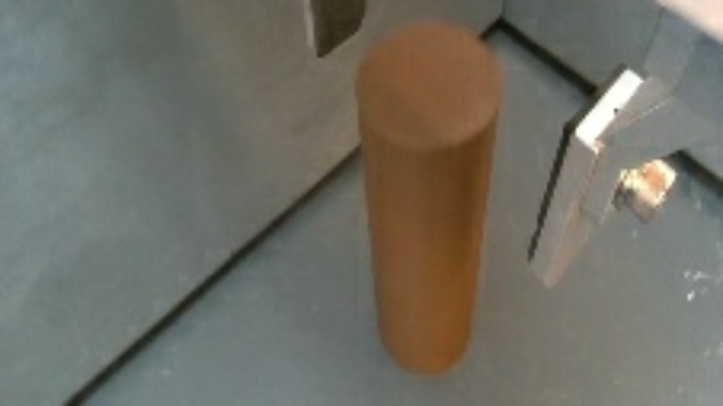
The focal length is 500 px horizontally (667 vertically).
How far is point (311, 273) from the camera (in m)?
0.232
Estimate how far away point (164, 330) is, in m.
0.220
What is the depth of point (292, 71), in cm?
23.6
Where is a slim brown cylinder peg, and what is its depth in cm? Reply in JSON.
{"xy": [427, 94], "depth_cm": 13.6}
